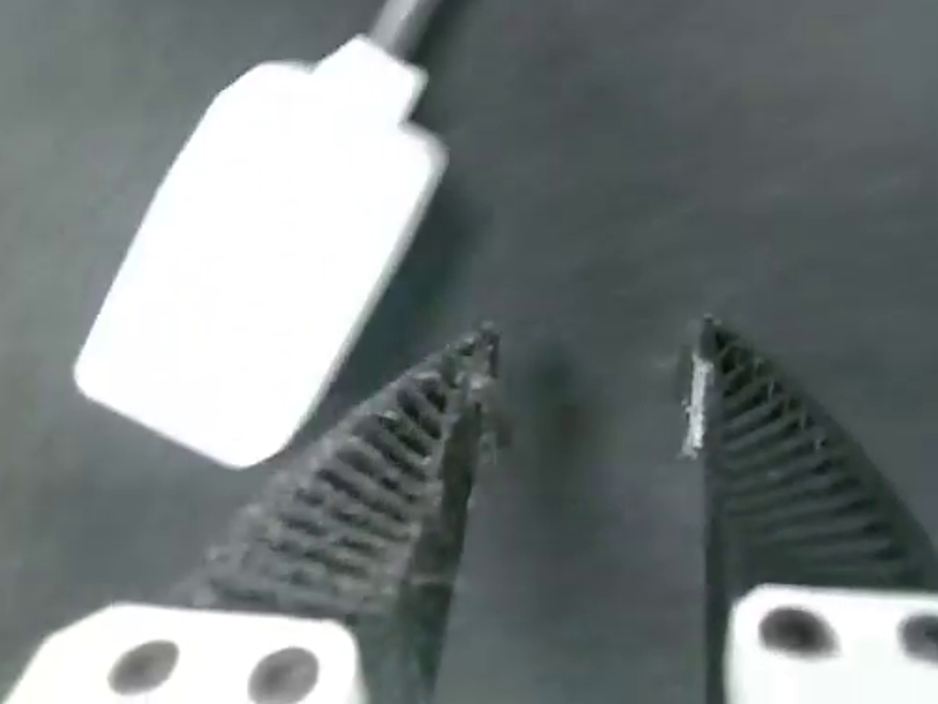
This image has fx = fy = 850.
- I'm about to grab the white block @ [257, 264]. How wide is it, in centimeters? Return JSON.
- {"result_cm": 3.3}
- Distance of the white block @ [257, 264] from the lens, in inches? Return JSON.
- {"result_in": 4.6}
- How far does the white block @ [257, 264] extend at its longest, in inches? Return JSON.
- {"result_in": 2.5}
